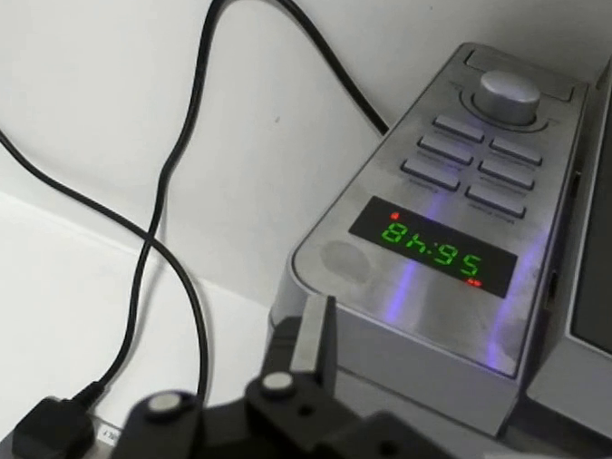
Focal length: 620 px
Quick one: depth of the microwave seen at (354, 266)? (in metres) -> 0.193 metres
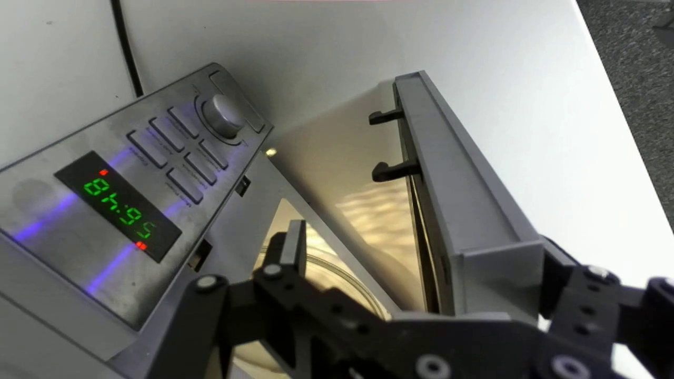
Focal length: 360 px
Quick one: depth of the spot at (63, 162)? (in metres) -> 0.150 metres
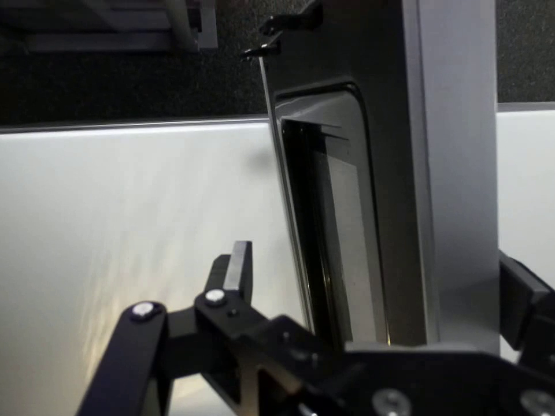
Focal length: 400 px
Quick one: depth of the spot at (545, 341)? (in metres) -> 0.090 metres
